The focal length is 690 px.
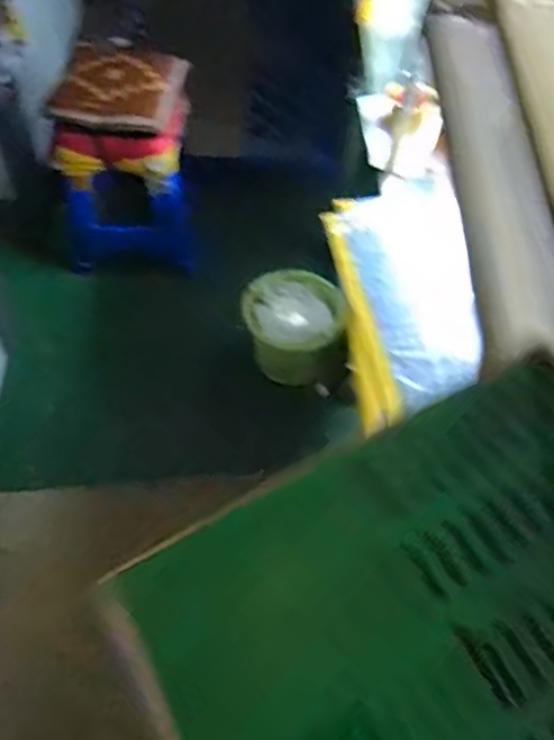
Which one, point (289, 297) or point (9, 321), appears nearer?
point (289, 297)

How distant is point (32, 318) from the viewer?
219.5 centimetres

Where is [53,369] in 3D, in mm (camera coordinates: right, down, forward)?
(-700, -1, 2187)

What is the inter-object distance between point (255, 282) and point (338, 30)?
837 mm

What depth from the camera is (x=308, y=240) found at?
2.24 m

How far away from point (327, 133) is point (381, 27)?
1.849 ft

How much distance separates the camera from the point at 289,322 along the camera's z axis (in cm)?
183.4

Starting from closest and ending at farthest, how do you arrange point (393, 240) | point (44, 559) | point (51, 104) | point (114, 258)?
point (393, 240)
point (44, 559)
point (51, 104)
point (114, 258)

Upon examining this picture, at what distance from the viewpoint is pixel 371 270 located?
118.4 cm

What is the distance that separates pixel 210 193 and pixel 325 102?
0.47 meters

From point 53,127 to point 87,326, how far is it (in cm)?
60.9

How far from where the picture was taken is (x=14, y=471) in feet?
6.91

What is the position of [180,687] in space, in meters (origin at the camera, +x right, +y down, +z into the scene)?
(-0.141, 0.462, 0.994)

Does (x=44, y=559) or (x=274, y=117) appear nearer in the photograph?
(x=44, y=559)

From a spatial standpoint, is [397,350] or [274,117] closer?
[397,350]

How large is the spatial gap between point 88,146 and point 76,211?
217 millimetres

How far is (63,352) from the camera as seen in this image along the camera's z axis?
86.44 inches

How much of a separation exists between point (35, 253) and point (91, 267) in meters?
0.18

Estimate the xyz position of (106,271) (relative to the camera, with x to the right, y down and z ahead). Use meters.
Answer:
(-0.534, -0.307, 2.193)

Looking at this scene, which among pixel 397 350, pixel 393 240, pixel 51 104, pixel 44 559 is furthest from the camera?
pixel 51 104

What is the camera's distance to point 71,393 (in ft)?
7.13

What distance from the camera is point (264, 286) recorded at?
190.0 cm

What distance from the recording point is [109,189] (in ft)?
6.60
